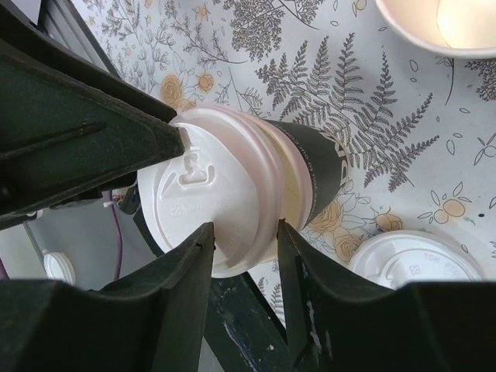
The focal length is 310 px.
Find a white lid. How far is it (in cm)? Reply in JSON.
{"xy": [395, 259], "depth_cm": 22.1}
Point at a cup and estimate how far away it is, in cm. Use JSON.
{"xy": [446, 27], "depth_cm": 18.3}
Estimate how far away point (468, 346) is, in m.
0.030
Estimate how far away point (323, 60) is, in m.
0.238
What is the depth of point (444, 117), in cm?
19.7
